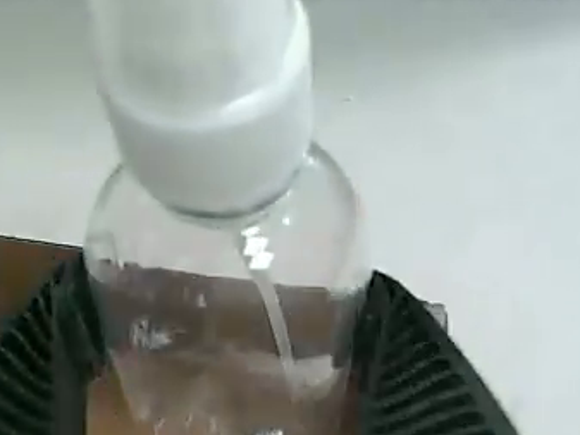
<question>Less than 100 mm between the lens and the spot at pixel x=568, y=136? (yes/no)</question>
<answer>no</answer>
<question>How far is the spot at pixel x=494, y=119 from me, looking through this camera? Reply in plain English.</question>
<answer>321 mm from the camera.</answer>
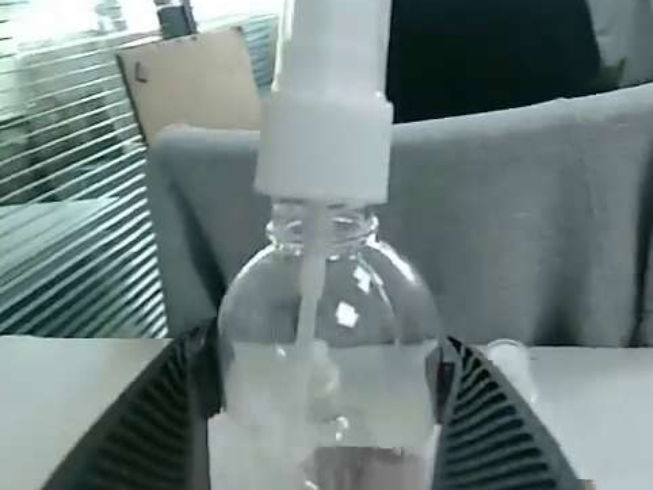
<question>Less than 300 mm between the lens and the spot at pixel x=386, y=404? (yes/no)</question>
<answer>yes</answer>
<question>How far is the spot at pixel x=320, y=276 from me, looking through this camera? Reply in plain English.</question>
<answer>110 mm from the camera.</answer>
